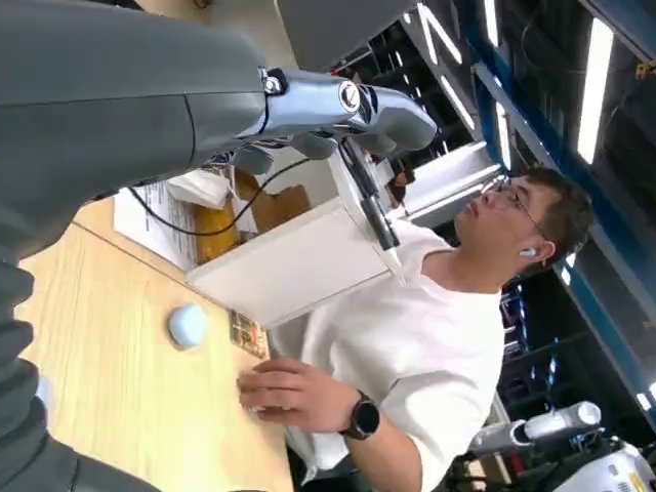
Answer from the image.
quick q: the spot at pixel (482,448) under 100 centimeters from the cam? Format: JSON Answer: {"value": false}
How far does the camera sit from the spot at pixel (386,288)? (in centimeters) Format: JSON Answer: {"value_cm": 80.2}
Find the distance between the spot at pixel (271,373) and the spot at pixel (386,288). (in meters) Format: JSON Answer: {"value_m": 0.306}
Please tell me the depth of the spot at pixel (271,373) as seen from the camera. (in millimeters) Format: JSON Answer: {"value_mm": 570}
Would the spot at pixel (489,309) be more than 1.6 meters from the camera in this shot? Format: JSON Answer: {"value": false}
